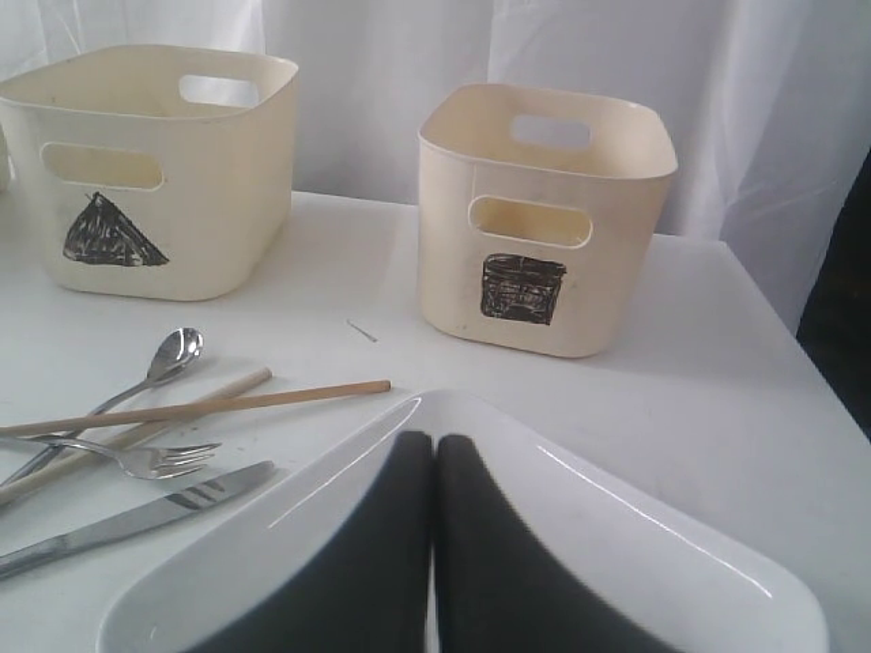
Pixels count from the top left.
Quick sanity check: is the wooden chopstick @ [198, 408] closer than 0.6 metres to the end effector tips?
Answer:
yes
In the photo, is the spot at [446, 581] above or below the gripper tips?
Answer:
below
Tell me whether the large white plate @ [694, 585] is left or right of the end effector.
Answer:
right
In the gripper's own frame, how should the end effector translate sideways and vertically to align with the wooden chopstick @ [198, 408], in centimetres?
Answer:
left by 13.7 centimetres, down by 13.0 centimetres
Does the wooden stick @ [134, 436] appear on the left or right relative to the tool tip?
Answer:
left
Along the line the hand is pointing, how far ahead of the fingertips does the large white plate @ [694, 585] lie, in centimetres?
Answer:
14.5 centimetres
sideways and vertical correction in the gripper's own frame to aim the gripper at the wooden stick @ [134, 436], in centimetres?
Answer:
left by 16.7 centimetres, down by 13.5 centimetres
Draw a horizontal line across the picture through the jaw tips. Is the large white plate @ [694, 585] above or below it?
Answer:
below
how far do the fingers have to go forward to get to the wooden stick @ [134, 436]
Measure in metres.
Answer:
0.233 metres
